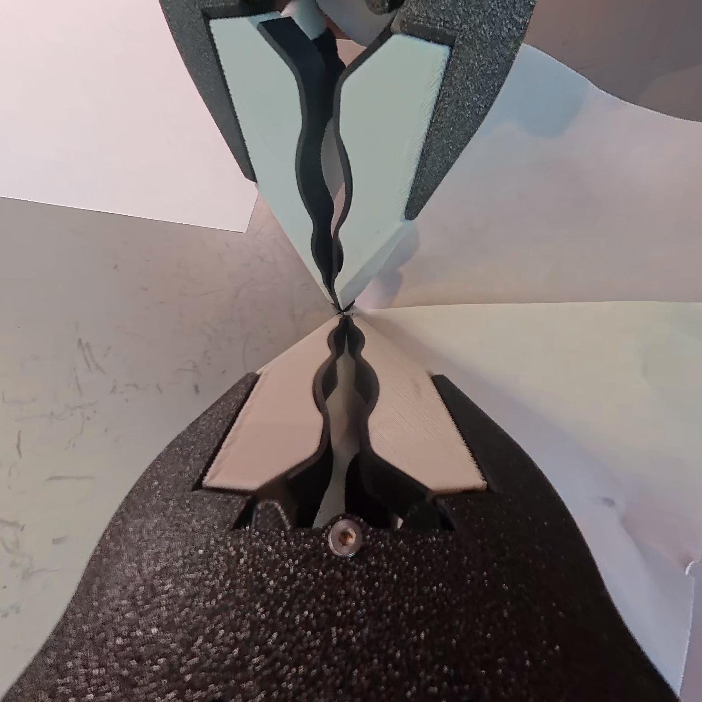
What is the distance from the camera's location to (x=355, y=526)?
0.179 ft

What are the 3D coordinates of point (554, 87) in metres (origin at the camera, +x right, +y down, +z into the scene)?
(0.116, -0.150, 0.168)

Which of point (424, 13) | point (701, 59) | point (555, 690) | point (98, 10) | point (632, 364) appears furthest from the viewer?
point (98, 10)

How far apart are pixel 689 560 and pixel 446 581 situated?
0.15 meters

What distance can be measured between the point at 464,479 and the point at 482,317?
0.10m

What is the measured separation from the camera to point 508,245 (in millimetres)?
153

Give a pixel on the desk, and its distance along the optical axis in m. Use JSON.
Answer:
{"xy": [114, 380], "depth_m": 0.163}

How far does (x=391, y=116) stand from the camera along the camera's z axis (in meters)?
0.08

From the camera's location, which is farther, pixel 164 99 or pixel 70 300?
pixel 164 99

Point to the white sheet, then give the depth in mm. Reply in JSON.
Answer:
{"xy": [532, 380], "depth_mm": 138}

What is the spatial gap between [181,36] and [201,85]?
0.41 inches

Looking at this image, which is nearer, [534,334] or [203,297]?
[534,334]

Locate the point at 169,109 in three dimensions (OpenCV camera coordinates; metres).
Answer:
(-0.122, -0.163, 0.198)

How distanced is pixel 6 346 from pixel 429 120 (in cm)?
25.2

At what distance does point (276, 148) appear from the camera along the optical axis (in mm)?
95

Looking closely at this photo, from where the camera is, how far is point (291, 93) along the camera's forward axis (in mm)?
82

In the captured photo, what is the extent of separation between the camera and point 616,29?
17.0 centimetres

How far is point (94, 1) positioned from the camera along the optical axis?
22.8 centimetres

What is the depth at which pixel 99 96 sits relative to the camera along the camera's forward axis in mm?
208
